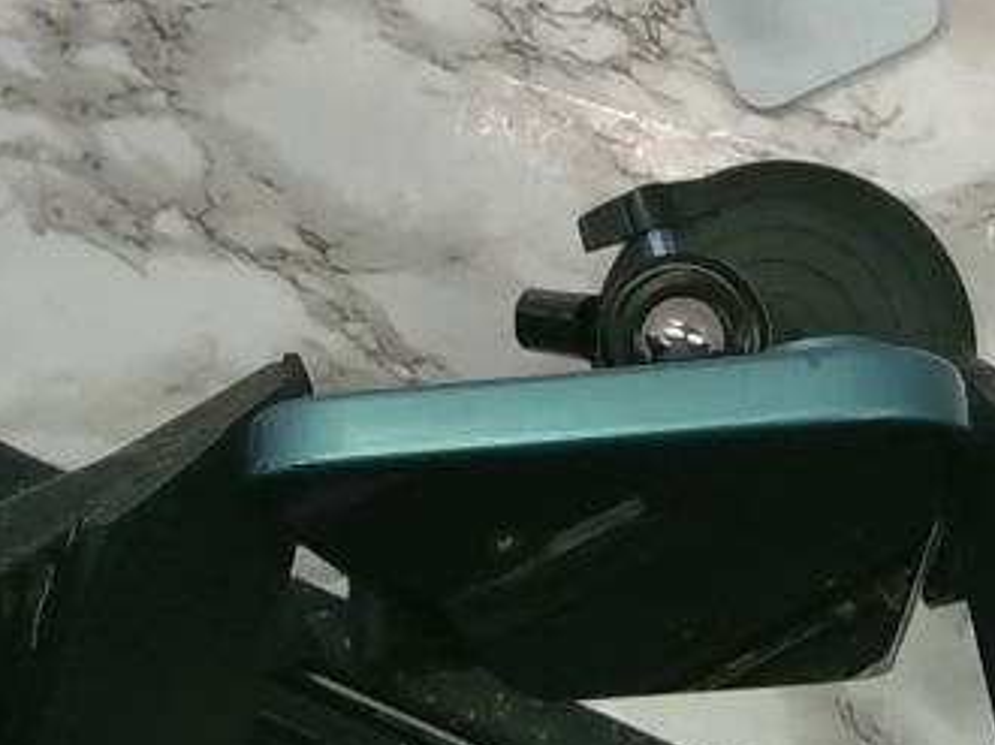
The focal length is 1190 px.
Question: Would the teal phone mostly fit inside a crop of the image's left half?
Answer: no

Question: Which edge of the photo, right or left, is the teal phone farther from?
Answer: left

